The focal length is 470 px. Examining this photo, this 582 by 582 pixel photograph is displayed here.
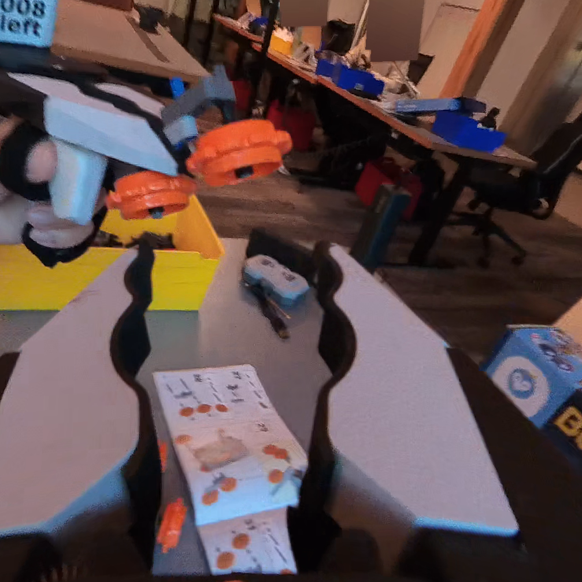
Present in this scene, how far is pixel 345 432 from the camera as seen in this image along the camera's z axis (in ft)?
0.253

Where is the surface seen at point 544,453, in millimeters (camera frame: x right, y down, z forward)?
(38, 25, 77)

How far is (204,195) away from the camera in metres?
2.715

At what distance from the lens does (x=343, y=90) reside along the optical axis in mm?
2808

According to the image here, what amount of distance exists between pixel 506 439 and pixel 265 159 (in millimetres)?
124

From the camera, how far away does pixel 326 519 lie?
1.428 ft

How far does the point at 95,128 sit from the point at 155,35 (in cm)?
227.7

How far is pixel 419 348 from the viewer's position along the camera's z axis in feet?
0.315

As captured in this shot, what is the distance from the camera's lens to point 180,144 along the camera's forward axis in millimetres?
181

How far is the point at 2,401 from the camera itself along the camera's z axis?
7.6 cm

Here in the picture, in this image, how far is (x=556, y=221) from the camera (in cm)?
467.5

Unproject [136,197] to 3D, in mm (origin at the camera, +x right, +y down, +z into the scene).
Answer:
(-65, -39, 186)
